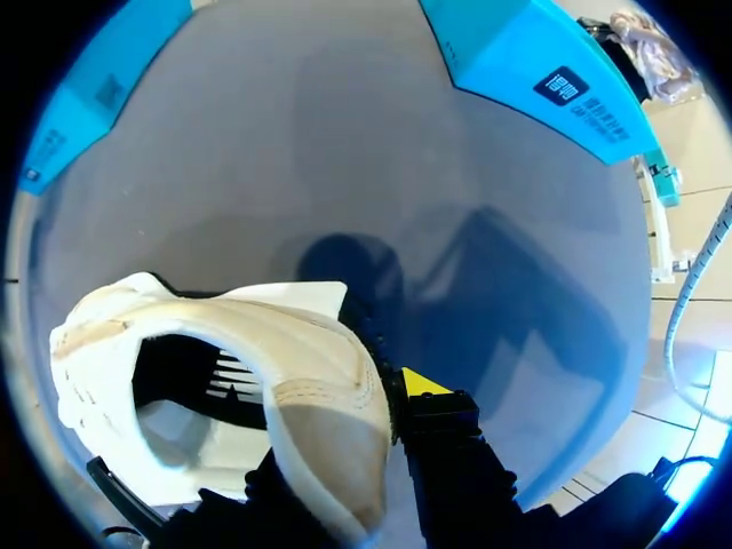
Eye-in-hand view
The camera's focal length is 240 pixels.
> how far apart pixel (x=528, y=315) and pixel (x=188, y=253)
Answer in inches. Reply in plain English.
The distance from pixel (x=528, y=315) to pixel (x=188, y=253) is 11.4 in.
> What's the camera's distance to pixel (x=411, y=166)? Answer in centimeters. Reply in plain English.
Pixel (x=411, y=166) sits 16.9 cm from the camera.
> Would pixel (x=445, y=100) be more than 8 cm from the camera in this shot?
yes
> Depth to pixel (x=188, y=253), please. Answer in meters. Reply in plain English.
The distance between the lens and pixel (x=188, y=253) is 0.131 m.
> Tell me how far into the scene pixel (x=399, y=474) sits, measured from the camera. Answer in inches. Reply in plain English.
From the viewpoint of this photo, pixel (x=399, y=474) is 6.6 in away.
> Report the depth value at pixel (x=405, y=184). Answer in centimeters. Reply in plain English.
The z-distance from the camera to pixel (x=405, y=184) is 16.8 cm.
